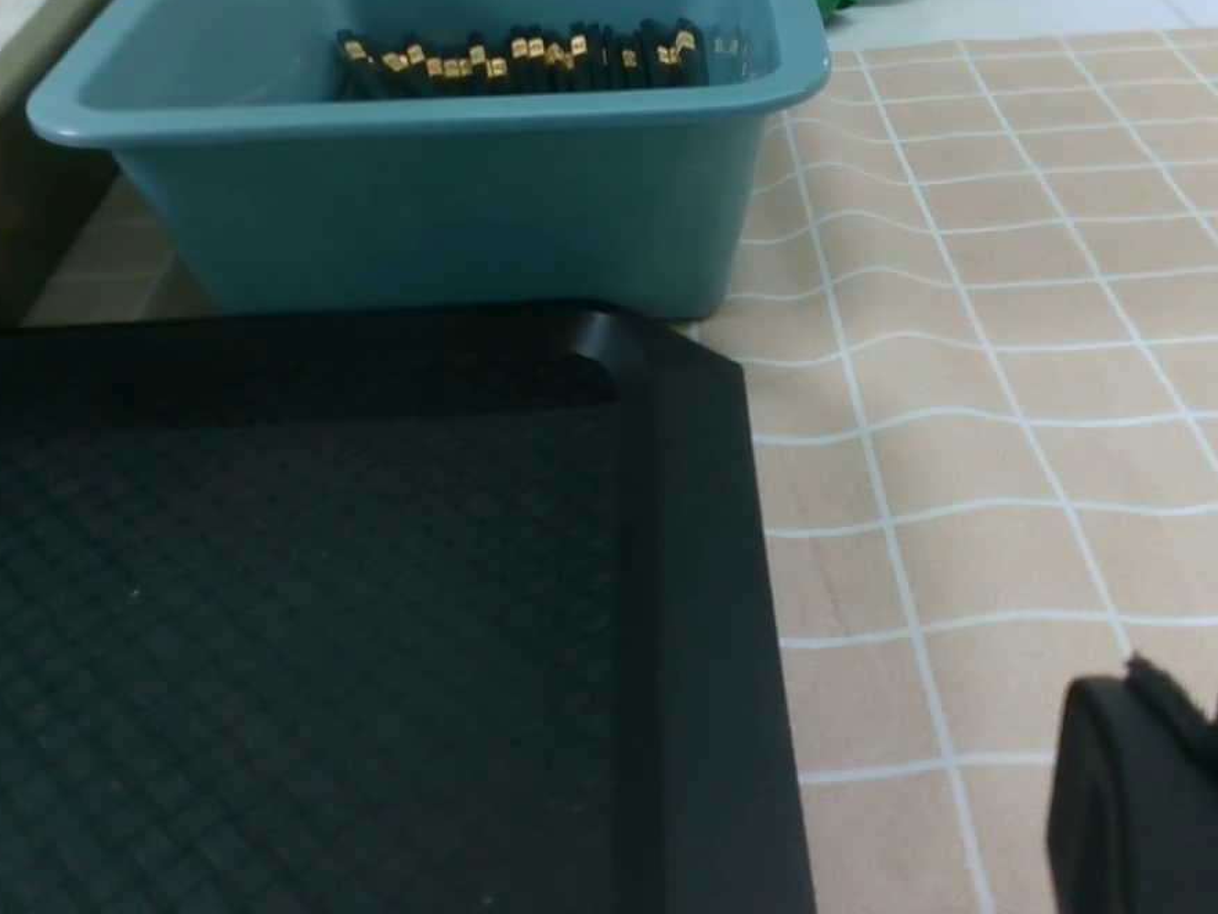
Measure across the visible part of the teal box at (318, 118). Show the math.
Actual size ≈ 20.1 cm
Opposite edges: (31, 118), (766, 118)
Size in pixels = 766 − 31 = 735 px
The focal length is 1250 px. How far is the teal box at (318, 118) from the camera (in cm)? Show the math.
Distance = focal length × actual size / size in pixels = 1250 × 20.1 / 735 = 34.2 cm
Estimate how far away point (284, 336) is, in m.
0.382
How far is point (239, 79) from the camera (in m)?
0.455
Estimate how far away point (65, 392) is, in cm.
38.4
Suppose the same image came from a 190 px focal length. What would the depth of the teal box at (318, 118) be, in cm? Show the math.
Distance = focal length × actual size / size in pixels = 190 × 20.1 / 735 = 5.2 cm
